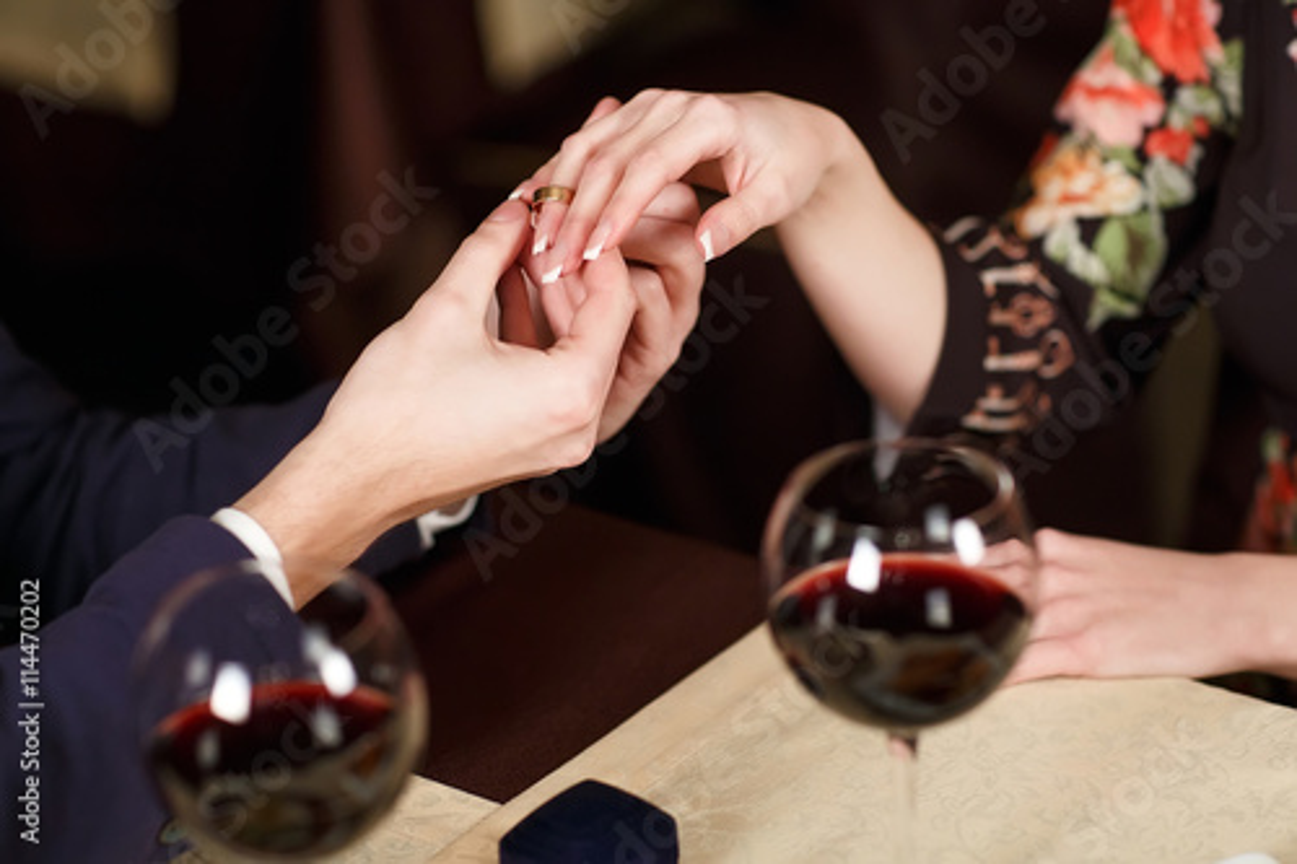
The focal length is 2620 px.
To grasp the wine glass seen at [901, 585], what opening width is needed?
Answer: That'd be about 0.076 metres.
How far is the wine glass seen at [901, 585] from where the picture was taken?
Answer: It's roughly 0.749 metres from the lens.
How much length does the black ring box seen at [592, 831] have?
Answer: 0.053 metres end to end.
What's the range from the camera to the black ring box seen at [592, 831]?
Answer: Roughly 0.798 metres.
